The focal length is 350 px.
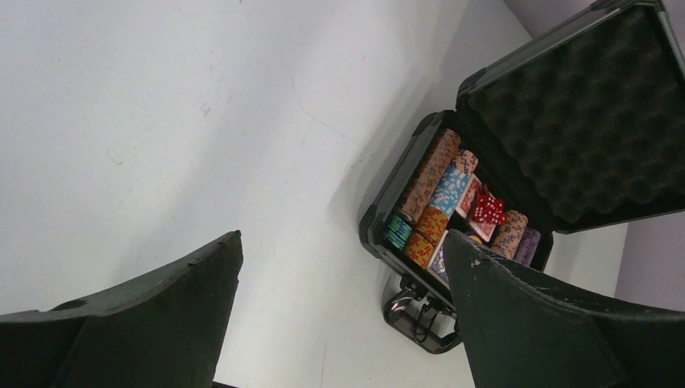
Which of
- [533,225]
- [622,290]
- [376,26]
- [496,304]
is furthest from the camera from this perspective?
[622,290]

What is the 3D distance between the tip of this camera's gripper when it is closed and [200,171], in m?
0.248

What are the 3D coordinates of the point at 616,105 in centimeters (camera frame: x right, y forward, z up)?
(32.0, 40.5, 10.5)

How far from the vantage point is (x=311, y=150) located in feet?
1.344

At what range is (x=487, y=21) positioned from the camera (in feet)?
1.908

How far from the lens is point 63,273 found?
0.950ft

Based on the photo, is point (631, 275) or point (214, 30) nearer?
point (214, 30)

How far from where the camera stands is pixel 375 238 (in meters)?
0.403

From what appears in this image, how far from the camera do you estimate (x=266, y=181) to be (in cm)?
38.1

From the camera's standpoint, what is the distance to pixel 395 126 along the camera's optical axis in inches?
18.72

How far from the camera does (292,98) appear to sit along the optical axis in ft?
1.309

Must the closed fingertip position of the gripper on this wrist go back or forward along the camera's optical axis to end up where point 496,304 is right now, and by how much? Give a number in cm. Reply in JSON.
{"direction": "back", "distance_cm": 5.3}

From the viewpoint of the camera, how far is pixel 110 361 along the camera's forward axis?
66 mm

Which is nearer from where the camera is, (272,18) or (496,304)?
(496,304)

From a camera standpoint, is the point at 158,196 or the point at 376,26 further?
the point at 376,26

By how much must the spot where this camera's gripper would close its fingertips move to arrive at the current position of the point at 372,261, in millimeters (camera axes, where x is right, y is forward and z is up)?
(38, 303, -68)

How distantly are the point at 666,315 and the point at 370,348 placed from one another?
0.442m

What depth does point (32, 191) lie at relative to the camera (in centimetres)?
28.0

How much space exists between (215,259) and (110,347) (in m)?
0.053

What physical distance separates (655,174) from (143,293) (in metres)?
0.596

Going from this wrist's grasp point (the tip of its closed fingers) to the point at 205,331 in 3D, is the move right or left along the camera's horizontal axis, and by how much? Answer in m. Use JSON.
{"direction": "left", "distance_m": 0.042}

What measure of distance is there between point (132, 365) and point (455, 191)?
0.445 m

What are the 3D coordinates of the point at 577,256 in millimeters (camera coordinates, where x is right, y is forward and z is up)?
(482, 716, -129)

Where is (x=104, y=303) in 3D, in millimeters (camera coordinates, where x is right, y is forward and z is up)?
(-52, 74, -23)

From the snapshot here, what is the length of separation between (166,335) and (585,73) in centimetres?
47.2

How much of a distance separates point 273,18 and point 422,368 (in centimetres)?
49.5

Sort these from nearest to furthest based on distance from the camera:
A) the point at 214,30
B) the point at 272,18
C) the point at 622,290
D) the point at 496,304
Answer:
the point at 496,304, the point at 214,30, the point at 272,18, the point at 622,290
